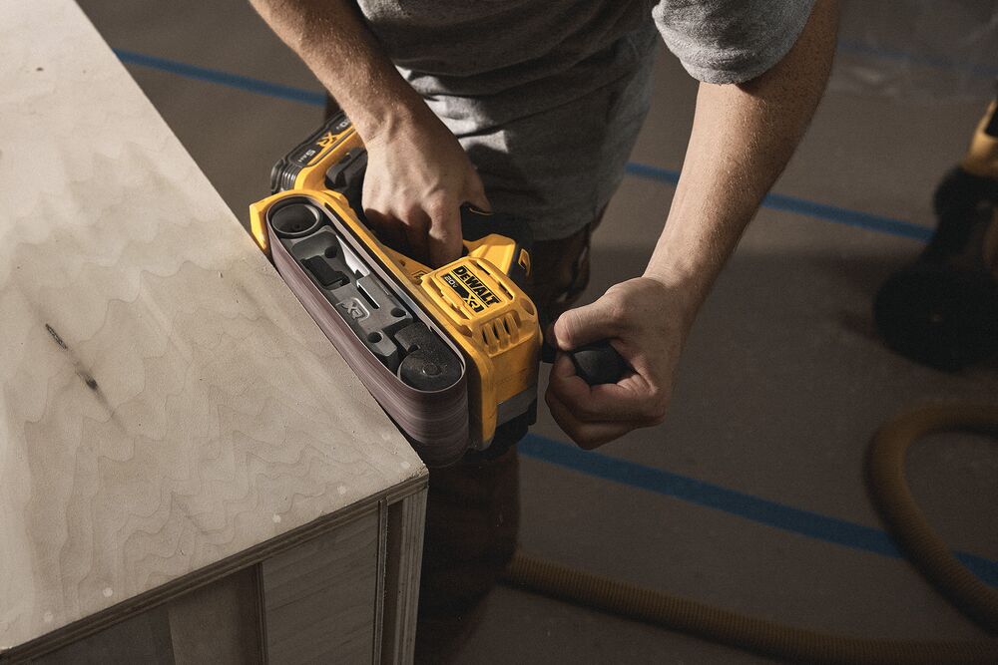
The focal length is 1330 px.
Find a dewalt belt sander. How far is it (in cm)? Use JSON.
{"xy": [414, 305], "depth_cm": 105.0}
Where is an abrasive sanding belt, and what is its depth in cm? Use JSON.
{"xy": [393, 395], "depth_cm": 100.1}
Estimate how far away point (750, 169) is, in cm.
118.1
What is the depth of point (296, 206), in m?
1.128
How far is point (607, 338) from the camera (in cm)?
110.1
